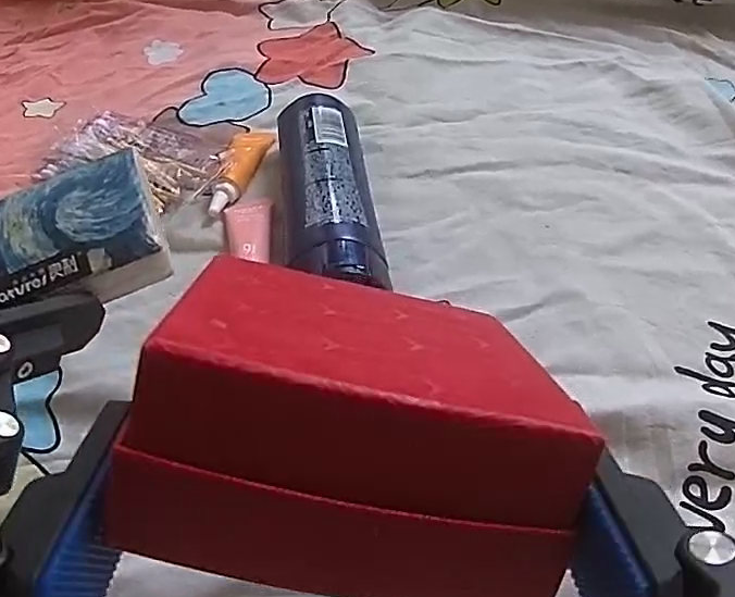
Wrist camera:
<question>Compare the spot at pixel (648, 196) with the red lidded cardboard box located at (340, 433): which one is closer to the camera?
[a] the spot at pixel (648, 196)
[b] the red lidded cardboard box located at (340, 433)</question>
<answer>b</answer>
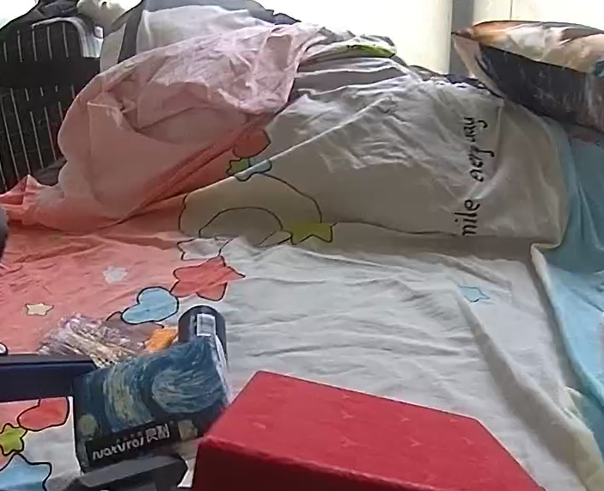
<question>Compare the spot at pixel (275, 469) with the spot at pixel (216, 134): which one is closer to the camera?
[a] the spot at pixel (216, 134)
[b] the spot at pixel (275, 469)</question>
<answer>b</answer>
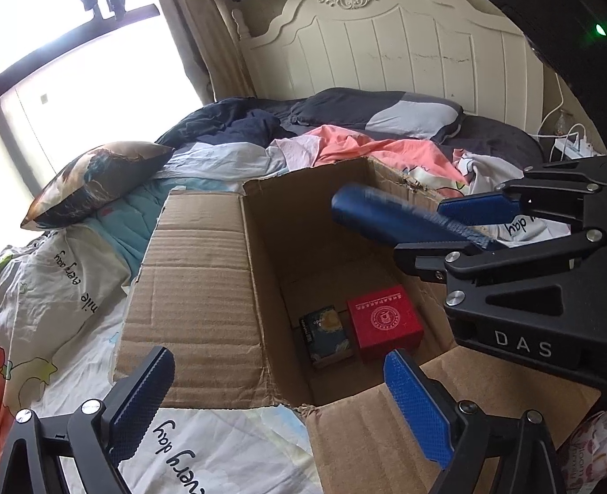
<question>Compare the red box located at (384, 321) with the spot at pixel (396, 450): which one is closer to the camera?
[a] the red box located at (384, 321)
[b] the spot at pixel (396, 450)</question>
<answer>b</answer>
